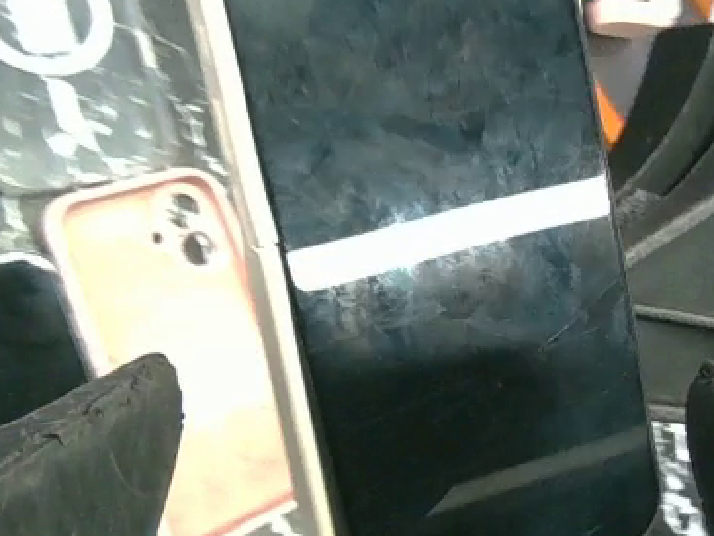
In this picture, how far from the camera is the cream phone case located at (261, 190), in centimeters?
13.5cm
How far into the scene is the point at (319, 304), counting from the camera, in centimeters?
13.9cm
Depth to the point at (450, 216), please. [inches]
5.8in
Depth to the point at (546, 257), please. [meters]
0.156m
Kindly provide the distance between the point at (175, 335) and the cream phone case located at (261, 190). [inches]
9.2in
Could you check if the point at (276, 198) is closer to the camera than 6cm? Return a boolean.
false
